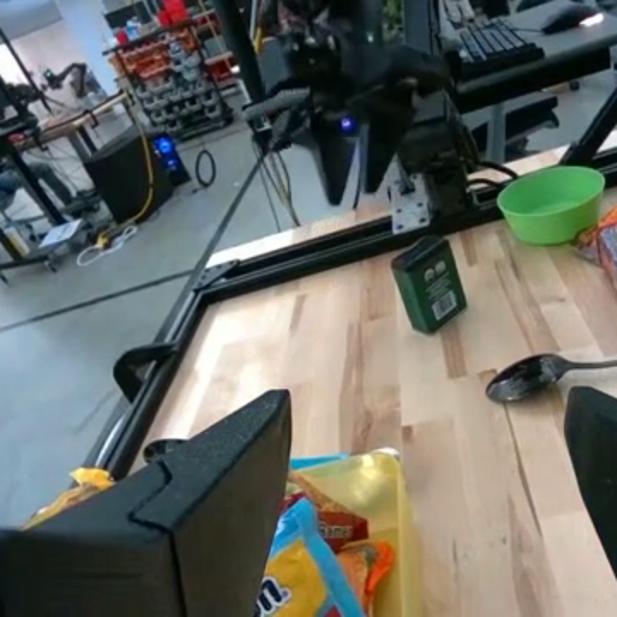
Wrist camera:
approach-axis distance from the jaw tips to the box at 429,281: 0.42 m
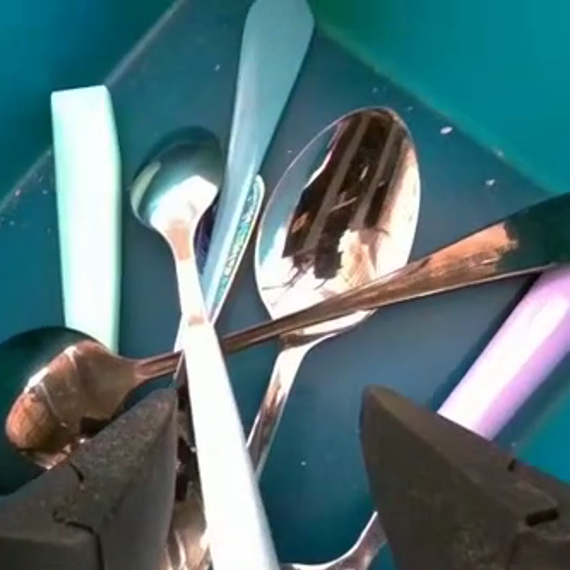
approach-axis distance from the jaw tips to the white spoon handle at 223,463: 0.02 m
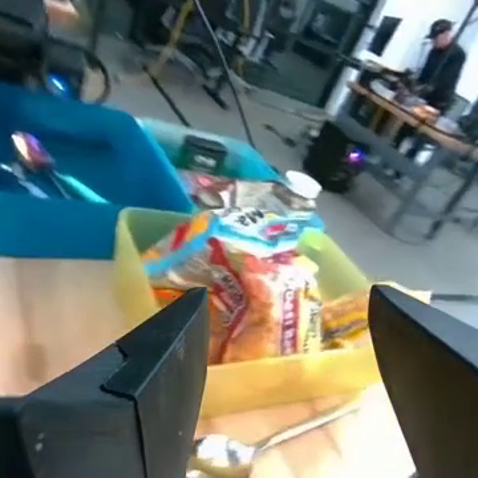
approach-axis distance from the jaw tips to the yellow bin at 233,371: 0.14 m
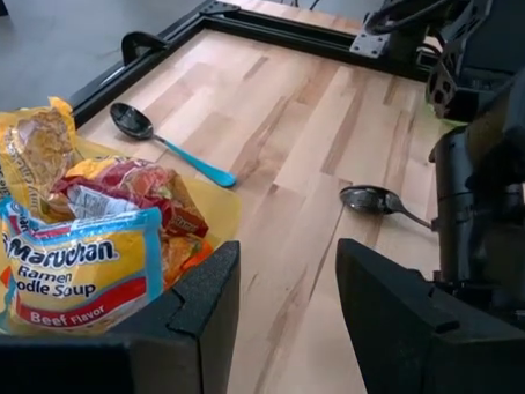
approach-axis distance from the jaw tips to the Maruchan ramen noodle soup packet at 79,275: 0.11 m
